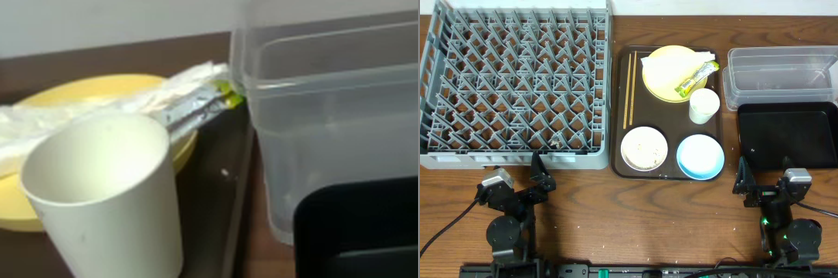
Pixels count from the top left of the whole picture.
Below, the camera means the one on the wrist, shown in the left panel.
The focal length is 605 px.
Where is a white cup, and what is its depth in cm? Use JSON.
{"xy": [108, 208], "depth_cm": 26.9}
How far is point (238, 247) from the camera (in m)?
0.348
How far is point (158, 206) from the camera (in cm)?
28.9
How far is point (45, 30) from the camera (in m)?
0.637
